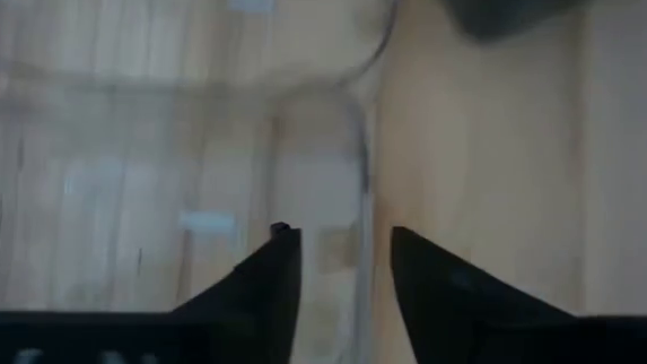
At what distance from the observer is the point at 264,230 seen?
278 mm

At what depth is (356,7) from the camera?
284mm

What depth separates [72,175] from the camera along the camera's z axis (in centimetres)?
31.2

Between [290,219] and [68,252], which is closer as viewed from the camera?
[290,219]

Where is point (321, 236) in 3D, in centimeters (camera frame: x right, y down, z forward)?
(-0.2, 4.0, 27.0)

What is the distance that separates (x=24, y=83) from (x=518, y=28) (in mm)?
422

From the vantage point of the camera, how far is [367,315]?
0.847 ft

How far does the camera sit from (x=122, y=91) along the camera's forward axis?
31.3 cm

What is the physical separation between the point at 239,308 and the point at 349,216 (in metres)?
0.210

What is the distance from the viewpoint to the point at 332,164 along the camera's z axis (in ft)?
0.899

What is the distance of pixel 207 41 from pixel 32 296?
0.864ft

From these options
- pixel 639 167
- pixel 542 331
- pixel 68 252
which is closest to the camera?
pixel 542 331

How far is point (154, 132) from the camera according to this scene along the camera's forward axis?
0.303 meters

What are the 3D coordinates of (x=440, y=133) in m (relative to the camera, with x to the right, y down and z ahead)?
(0.084, -0.034, 0.262)

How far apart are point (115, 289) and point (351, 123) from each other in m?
0.232

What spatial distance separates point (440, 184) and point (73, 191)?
0.993 feet

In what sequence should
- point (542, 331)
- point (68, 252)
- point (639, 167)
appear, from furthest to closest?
point (68, 252) > point (639, 167) > point (542, 331)

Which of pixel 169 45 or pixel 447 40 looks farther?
pixel 169 45

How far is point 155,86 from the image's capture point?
30.8 centimetres

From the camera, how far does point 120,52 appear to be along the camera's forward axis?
1.045 feet

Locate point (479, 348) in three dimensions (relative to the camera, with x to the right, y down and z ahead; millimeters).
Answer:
(27, 28, 62)

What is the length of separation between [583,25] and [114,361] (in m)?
0.321

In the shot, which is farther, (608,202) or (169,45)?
(169,45)
